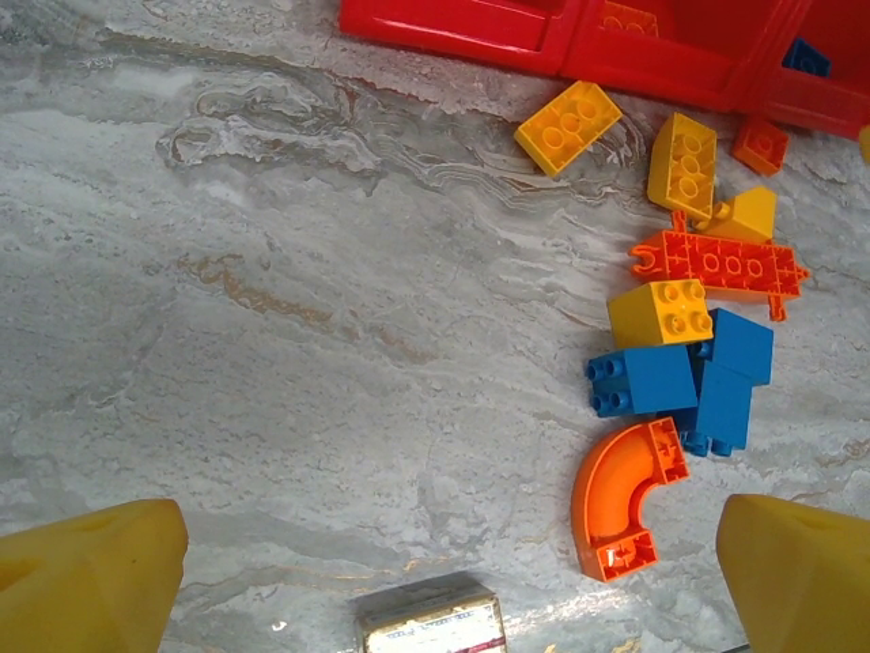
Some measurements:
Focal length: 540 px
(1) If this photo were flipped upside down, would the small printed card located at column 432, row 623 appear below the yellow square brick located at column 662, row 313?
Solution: no
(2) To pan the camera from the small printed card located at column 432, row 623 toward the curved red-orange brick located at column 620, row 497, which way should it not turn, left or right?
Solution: left
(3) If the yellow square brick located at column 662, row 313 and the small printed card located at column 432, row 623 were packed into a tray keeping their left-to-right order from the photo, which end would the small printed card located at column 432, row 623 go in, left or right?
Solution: left
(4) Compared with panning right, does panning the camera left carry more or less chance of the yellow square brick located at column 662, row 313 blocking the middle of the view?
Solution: less
